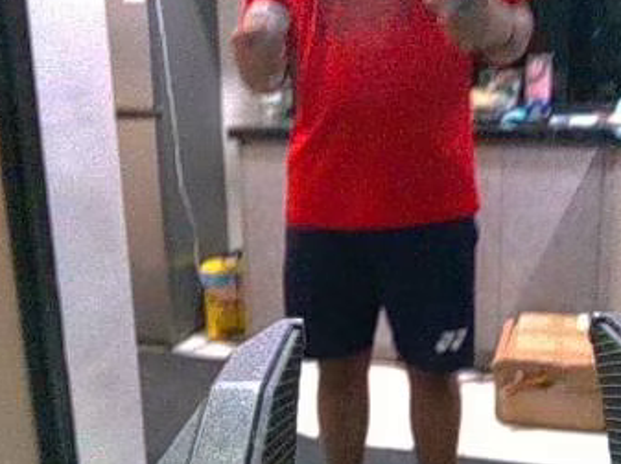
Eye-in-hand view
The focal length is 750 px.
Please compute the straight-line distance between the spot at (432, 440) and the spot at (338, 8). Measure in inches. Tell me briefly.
Close to 30.0 inches.
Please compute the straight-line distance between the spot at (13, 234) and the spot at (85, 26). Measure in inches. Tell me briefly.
Close to 14.1 inches.
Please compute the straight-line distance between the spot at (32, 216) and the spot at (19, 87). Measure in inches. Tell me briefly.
Close to 7.3 inches.
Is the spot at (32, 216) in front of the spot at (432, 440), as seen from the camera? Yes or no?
yes
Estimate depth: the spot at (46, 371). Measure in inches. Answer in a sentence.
That's 46.3 inches.
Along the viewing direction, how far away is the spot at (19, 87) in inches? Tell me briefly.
About 43.4 inches.
